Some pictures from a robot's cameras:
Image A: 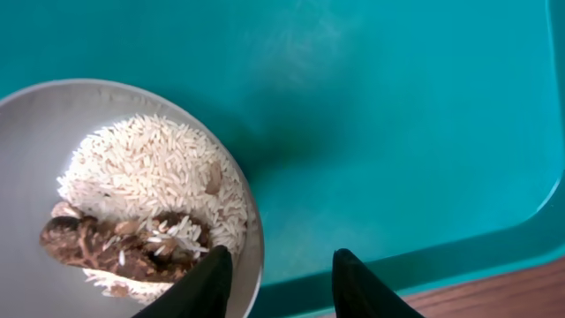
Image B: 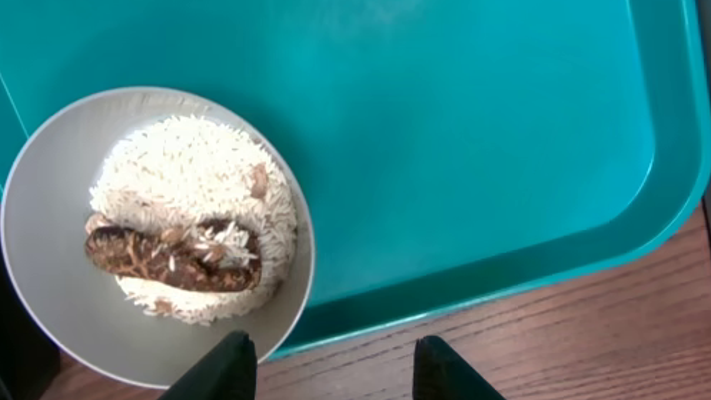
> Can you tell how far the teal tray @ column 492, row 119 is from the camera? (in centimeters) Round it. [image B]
20
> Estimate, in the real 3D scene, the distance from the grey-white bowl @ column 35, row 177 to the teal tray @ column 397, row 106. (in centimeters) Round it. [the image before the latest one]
17
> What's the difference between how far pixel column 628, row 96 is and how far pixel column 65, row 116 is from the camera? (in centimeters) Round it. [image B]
4
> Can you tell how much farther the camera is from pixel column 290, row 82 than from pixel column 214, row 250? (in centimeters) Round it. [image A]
5
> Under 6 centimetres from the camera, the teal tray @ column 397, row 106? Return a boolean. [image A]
False
